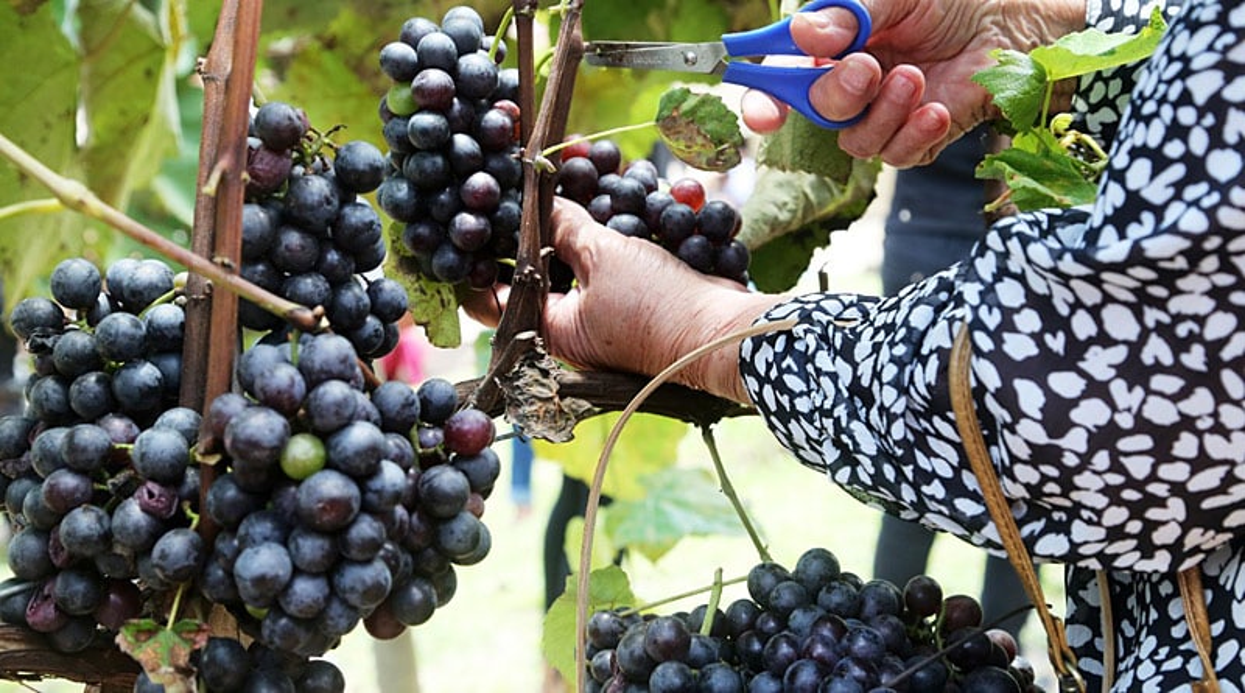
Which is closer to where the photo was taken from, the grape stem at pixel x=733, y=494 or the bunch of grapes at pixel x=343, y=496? bunch of grapes
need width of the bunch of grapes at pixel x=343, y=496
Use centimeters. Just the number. 9.6
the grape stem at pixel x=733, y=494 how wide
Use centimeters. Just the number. 0.5
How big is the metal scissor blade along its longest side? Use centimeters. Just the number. 6.6
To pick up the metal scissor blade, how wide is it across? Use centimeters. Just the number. 1.2
